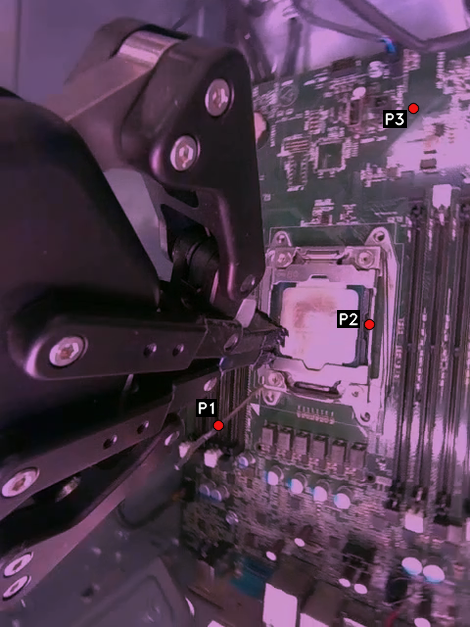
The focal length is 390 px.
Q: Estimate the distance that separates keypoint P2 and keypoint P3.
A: Roughly 4 inches in a straight line.
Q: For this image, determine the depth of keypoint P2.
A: It's roughly 8 inches from the lens.
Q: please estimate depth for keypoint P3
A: Around 8 inches.
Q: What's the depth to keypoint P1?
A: Around 10 inches.
